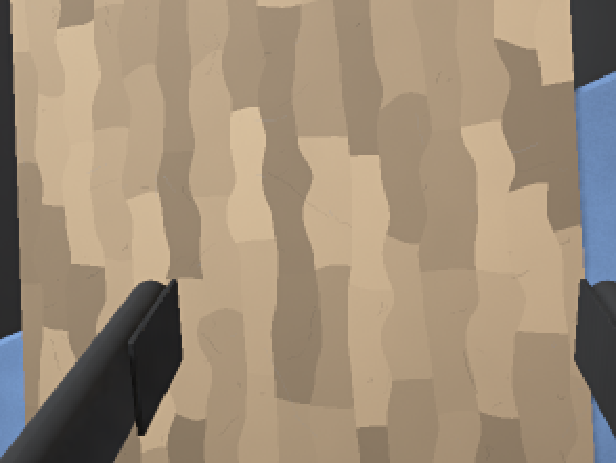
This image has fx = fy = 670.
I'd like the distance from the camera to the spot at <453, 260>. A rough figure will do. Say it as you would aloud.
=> Two hundred eleven millimetres.
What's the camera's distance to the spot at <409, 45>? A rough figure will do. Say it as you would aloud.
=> Two hundred eight millimetres.
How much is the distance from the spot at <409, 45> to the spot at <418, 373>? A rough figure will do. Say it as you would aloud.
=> One hundred six millimetres.
